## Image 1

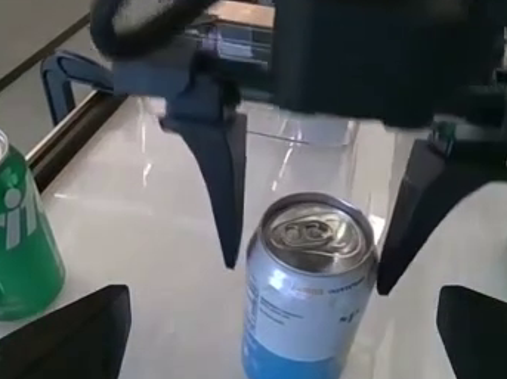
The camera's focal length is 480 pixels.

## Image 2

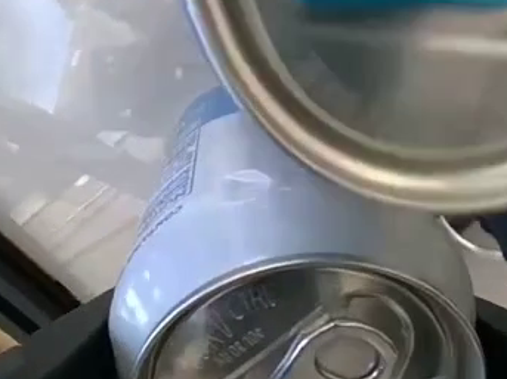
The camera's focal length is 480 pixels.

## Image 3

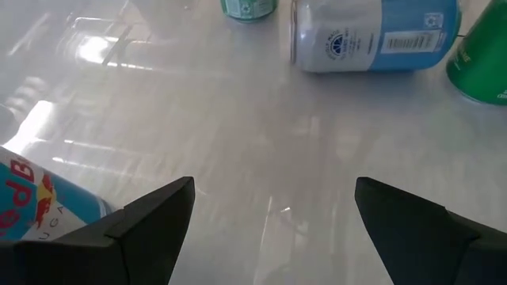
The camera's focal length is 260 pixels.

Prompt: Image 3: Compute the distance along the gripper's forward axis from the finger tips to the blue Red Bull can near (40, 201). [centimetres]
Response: 1.2 cm from the fingertips.

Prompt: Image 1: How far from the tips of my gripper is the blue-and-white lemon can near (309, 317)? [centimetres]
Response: The fingertips are 11.5 cm from the blue-and-white lemon can near (309, 317).

